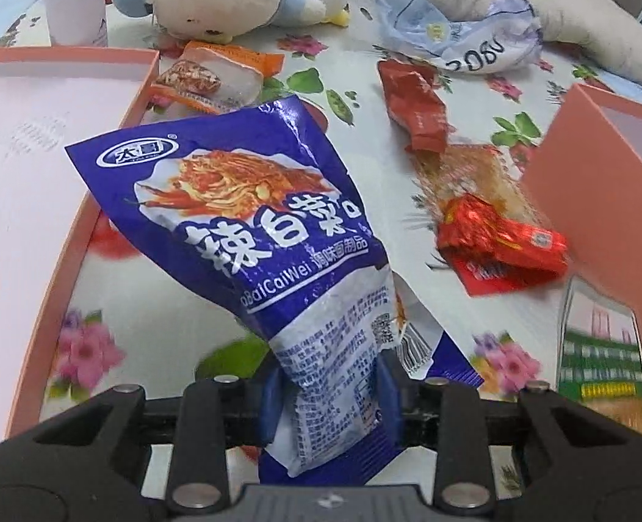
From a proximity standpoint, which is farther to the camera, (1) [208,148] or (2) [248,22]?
(2) [248,22]

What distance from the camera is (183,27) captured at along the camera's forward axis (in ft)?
1.301

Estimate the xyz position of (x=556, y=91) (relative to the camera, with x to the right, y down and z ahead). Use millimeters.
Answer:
(337, -243, 562)

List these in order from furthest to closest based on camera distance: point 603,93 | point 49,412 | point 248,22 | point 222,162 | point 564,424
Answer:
point 248,22
point 603,93
point 49,412
point 222,162
point 564,424

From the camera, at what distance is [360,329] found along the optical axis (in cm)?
14.2

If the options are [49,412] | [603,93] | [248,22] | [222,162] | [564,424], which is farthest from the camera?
[248,22]

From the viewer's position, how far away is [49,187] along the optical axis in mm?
284

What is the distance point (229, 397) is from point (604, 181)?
1.043 feet

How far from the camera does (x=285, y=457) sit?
0.434ft

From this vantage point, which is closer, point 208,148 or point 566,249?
point 208,148

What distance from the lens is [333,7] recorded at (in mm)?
454

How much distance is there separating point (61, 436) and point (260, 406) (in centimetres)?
4.5

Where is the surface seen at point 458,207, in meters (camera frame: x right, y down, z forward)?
(0.104, -0.040, 0.334)

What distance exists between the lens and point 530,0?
604mm

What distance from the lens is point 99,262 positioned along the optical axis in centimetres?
26.2

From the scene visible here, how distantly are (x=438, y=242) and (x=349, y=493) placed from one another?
0.283 metres

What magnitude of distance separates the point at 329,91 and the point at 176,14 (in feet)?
0.561

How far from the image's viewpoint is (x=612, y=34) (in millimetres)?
652

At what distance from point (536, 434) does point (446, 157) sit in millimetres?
342

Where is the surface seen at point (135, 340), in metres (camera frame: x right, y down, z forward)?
(-0.104, 0.044, 0.238)

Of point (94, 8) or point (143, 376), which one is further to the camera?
point (94, 8)

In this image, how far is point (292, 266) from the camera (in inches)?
5.30

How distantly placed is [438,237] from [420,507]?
0.948ft
